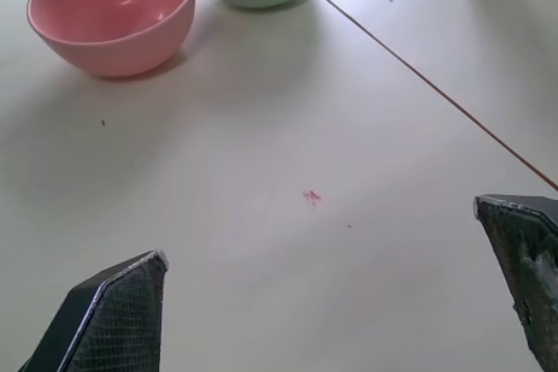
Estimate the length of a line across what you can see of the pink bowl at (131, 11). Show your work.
Real size: about 12.6 cm
Edges: (27, 11), (194, 11)
Size in pixels = 194 - 27 = 167 px
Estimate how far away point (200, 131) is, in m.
0.343
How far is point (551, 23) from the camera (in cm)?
38.6
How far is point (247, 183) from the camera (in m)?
0.312
